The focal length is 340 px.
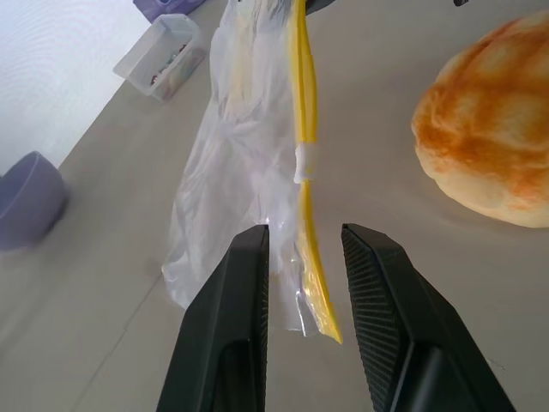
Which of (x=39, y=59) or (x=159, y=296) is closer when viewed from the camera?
(x=159, y=296)

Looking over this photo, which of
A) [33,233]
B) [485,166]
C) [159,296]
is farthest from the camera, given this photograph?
[33,233]

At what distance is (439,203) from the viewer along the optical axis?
0.518 ft

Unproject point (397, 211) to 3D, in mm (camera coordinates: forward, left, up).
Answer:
(166, -61, -1)

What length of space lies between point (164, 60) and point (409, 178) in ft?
1.42

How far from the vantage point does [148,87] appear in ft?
1.53

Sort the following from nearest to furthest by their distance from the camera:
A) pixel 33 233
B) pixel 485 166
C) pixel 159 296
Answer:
pixel 485 166, pixel 159 296, pixel 33 233

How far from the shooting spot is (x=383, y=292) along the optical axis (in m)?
0.07

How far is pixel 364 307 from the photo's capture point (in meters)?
0.08

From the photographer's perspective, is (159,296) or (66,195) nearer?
(159,296)

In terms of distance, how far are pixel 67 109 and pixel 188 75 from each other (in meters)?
0.48

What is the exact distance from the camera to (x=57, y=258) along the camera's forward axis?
391 millimetres

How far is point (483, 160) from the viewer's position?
0.412ft

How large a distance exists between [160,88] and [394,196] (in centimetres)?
35.8

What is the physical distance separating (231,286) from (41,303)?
382 millimetres

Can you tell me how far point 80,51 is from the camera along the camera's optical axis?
0.73 m

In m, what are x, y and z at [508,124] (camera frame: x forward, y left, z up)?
(0.122, -0.085, 0.030)

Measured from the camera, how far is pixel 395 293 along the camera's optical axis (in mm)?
66

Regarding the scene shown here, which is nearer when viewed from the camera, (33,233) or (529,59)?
(529,59)

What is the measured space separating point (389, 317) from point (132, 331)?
0.23m

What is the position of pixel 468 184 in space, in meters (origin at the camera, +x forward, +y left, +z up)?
(0.131, -0.076, 0.010)

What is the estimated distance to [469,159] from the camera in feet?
0.42

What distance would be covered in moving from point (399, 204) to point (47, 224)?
17.70 inches
